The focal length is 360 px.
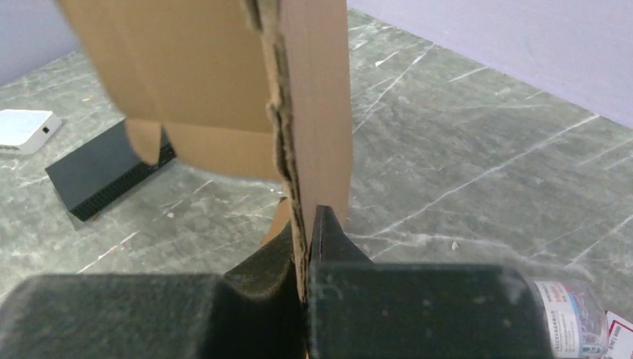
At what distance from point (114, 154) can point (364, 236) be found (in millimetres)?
338

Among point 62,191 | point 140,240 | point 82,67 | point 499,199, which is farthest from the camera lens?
point 82,67

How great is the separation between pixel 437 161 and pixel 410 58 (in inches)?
7.89

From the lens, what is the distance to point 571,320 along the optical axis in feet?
0.800

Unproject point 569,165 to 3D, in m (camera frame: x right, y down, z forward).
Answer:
(0.275, -0.015, 0.378)

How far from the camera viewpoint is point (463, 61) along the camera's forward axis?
1.674 ft

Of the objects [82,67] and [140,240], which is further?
[82,67]

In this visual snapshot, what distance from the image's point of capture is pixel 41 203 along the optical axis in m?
0.475

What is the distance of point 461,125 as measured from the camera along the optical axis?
1.432 ft

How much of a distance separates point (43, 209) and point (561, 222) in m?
0.601

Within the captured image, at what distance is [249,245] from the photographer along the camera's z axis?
0.387 meters

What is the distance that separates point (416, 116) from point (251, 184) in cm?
22.5

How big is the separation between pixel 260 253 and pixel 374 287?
65mm

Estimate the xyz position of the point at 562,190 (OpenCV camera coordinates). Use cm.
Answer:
(25.6, 1.2, 36.2)

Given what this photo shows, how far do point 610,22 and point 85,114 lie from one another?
2.333 feet

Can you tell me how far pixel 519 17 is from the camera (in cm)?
42.5

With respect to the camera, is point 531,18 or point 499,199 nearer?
point 499,199

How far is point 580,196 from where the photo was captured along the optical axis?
0.355 metres

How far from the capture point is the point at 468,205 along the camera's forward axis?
37.0cm

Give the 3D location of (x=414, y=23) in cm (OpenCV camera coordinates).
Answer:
(15.6, -24.7, 55.8)

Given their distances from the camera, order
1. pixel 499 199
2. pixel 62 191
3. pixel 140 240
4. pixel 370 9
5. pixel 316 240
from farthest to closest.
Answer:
1. pixel 370 9
2. pixel 62 191
3. pixel 140 240
4. pixel 499 199
5. pixel 316 240

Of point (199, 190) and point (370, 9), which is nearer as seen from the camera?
point (199, 190)

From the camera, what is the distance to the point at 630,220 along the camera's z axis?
1.090 feet
